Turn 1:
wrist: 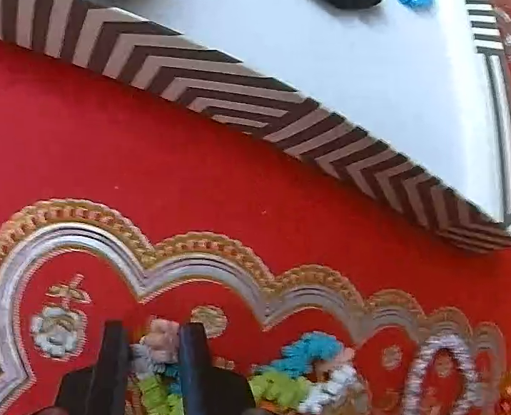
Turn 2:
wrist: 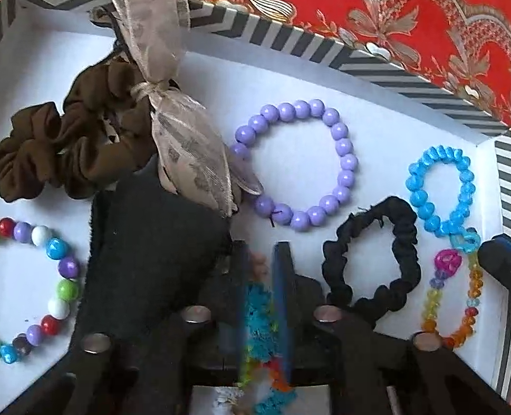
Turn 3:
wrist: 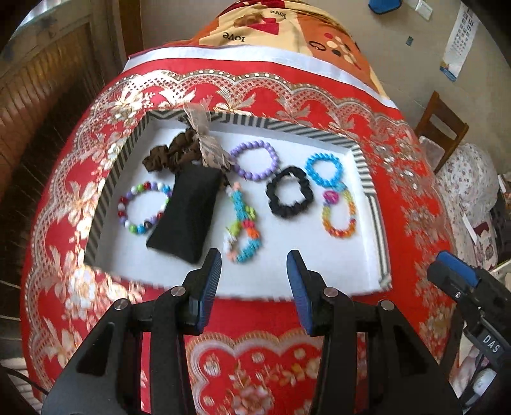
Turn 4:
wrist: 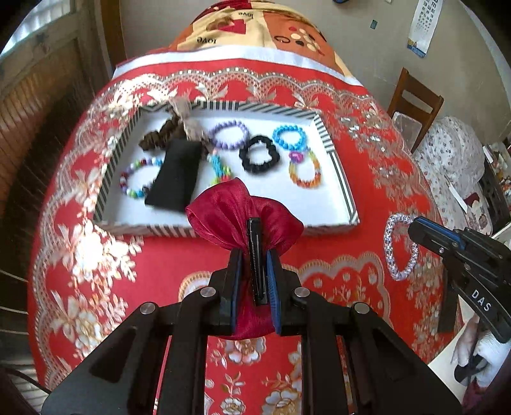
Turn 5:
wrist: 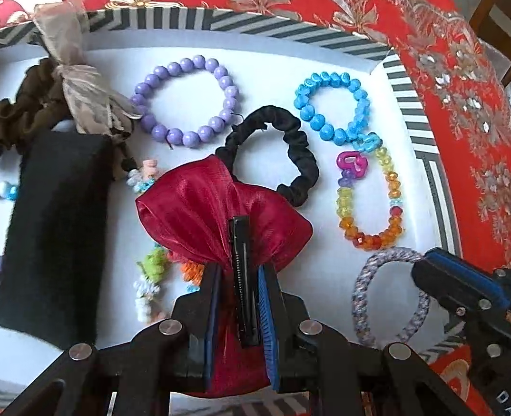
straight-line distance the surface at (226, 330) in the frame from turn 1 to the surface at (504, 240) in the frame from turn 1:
14.6 centimeters
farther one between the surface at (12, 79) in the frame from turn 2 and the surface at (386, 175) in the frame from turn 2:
the surface at (386, 175) in the frame from turn 2
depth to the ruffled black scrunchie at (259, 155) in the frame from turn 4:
29.6 centimeters
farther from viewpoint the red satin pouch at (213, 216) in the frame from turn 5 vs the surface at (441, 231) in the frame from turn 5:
the surface at (441, 231) in the frame from turn 5
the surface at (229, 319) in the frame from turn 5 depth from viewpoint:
11.7 centimeters
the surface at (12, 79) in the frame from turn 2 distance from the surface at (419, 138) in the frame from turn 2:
24.3 centimeters
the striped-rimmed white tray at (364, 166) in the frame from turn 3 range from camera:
25.3 centimeters
